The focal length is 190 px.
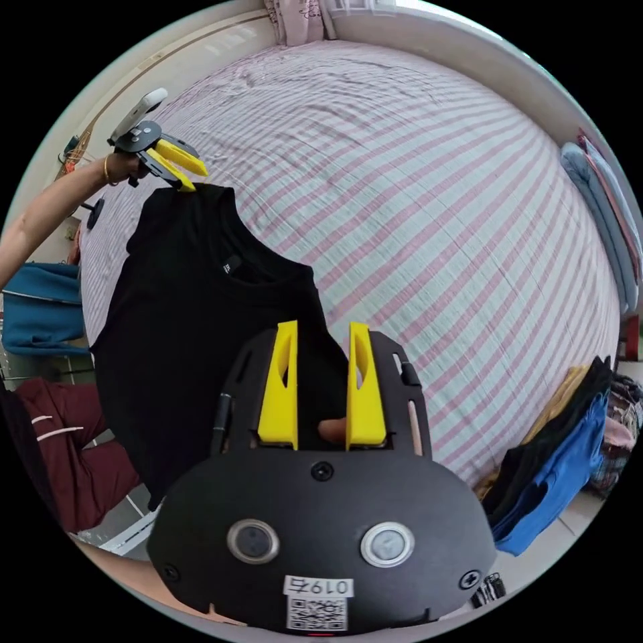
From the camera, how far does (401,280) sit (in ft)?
0.739

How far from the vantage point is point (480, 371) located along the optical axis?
0.669 feet

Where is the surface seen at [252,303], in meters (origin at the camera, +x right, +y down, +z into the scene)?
(-0.100, -0.029, 0.250)

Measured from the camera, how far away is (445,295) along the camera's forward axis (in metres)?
0.216

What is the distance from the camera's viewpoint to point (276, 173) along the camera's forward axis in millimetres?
256

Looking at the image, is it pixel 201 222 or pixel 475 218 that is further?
pixel 201 222

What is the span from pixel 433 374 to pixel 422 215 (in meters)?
0.221

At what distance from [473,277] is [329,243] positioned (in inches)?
8.22

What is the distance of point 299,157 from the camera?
251 millimetres

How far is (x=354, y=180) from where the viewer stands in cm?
23.6

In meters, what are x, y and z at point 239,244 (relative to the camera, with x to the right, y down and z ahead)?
(-0.129, -0.121, 0.254)

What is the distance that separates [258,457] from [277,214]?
0.971ft

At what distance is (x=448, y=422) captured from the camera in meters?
0.208

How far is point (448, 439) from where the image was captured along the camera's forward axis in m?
0.206

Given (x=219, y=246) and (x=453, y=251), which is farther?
(x=219, y=246)

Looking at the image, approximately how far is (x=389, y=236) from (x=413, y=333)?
0.438ft

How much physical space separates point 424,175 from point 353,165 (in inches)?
4.62

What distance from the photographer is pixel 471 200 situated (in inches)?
8.22

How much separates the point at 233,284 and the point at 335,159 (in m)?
0.265

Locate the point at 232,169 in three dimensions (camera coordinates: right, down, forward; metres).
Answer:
(-0.191, -0.322, 0.281)

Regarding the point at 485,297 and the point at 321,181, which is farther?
the point at 321,181
